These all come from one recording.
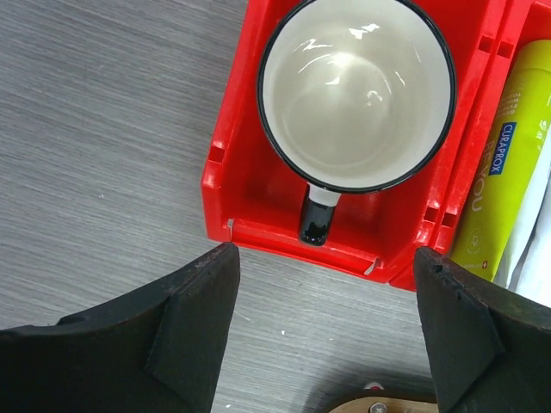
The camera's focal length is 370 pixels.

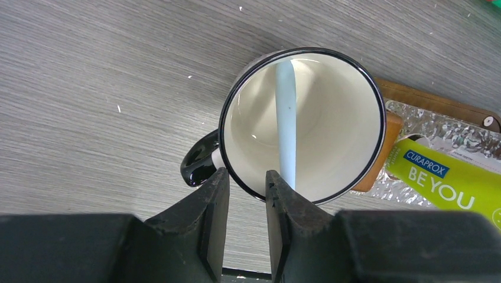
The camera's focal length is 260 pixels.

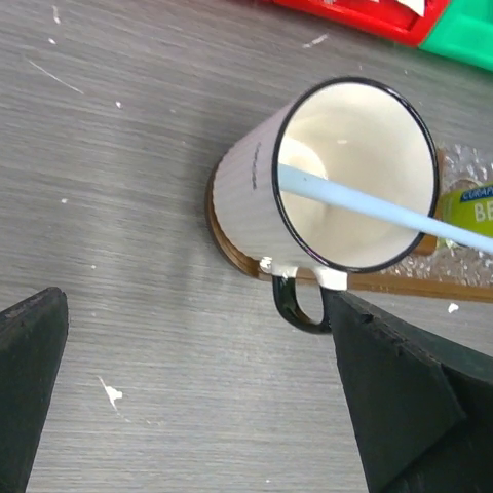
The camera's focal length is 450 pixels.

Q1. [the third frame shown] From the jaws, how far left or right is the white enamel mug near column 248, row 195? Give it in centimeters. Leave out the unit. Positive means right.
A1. +2.3

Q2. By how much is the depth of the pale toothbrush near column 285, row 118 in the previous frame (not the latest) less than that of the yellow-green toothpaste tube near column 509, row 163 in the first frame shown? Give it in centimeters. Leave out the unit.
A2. 4.3

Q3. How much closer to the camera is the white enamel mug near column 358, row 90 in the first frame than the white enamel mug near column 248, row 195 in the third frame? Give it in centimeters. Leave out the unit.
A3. 5.5

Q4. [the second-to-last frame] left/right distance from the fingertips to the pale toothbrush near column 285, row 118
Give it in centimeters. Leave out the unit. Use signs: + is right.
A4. +2.3

